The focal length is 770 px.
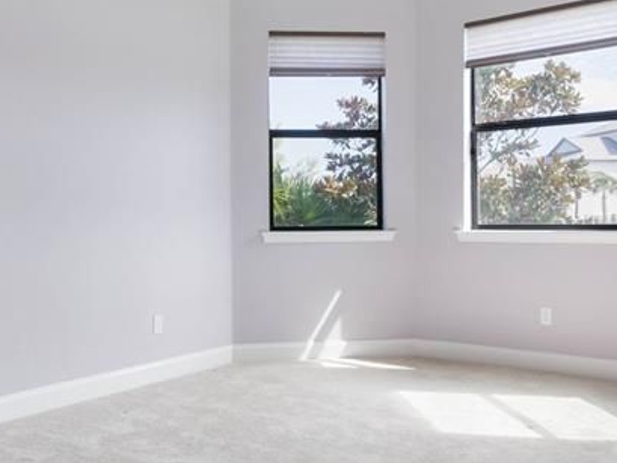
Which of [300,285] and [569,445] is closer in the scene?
[569,445]

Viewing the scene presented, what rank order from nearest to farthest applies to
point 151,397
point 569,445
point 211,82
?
1. point 569,445
2. point 151,397
3. point 211,82

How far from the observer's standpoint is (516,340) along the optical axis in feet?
16.1

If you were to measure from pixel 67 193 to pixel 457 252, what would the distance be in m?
2.54

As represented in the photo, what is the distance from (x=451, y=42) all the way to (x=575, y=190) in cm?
124

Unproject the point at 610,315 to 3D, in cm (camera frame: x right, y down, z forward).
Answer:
(173, 49, 456)

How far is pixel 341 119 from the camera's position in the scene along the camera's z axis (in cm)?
518

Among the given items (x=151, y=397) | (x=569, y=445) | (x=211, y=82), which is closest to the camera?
(x=569, y=445)

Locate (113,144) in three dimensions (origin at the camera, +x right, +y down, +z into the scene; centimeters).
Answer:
(-109, -49, 420)

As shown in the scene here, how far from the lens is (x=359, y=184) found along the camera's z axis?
5.22 metres

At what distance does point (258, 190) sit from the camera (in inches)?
198

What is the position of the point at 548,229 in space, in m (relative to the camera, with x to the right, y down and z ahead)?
(1.45, -0.01, 4.80)

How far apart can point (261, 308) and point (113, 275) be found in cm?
117

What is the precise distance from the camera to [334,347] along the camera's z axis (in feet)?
16.9

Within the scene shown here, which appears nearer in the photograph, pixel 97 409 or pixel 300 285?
pixel 97 409

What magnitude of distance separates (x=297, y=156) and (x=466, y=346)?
1.67 metres

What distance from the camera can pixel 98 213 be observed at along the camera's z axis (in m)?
4.11

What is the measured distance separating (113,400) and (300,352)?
1461 millimetres

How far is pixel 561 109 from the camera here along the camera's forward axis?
479cm

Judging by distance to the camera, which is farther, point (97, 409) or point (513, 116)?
point (513, 116)

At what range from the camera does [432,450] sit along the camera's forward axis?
10.5 feet

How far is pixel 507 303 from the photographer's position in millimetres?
4924

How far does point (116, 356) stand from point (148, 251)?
627 millimetres
